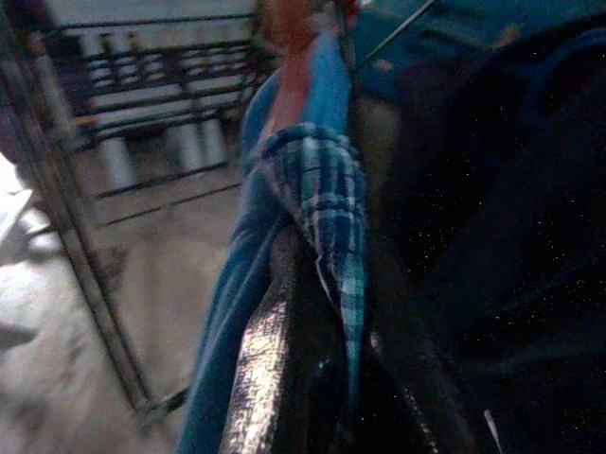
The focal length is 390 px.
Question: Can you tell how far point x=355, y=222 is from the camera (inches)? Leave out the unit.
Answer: 2.6

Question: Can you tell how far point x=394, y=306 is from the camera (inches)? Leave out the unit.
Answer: 2.4

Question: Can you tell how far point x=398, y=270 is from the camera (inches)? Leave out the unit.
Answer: 2.7

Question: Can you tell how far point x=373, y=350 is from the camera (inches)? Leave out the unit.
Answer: 2.2

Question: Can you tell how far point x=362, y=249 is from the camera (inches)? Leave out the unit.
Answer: 2.6

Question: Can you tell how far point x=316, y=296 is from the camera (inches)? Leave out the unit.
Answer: 2.5

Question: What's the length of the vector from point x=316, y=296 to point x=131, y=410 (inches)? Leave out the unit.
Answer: 32.3

